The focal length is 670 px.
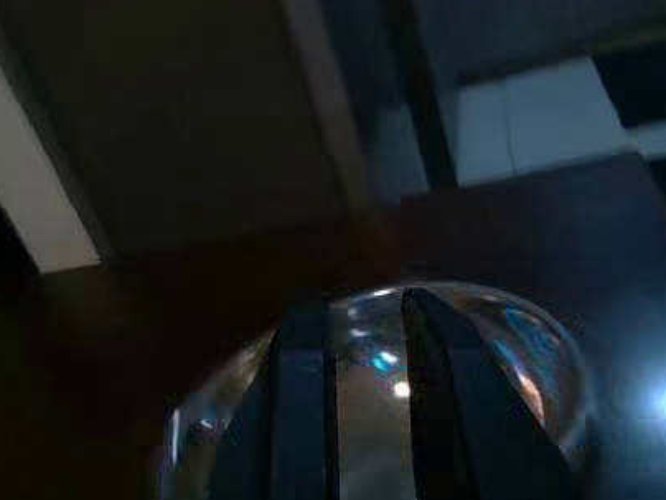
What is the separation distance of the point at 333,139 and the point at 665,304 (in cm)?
68.4

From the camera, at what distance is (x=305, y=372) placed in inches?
3.30

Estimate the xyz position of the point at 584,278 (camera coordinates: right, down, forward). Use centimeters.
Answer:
(14.6, 1.6, 39.7)

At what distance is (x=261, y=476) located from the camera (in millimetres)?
70

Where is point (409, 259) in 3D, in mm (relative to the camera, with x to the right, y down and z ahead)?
(53, 7, 476)

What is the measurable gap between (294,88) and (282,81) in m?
0.019

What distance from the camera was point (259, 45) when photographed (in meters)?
0.937

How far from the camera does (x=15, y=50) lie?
98.7 cm

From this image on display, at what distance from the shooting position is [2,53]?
98.5 cm

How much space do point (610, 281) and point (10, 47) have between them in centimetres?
94.4

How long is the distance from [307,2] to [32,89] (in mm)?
463

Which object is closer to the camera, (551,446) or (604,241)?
(551,446)

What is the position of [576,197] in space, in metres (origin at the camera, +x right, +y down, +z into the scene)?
(0.170, -0.037, 0.475)

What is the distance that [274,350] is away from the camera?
8.8 cm

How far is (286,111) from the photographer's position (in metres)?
0.980

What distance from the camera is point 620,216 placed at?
0.438 m

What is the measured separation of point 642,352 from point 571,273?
0.079 metres

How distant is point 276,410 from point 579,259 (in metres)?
0.372

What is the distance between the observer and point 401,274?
46.2cm
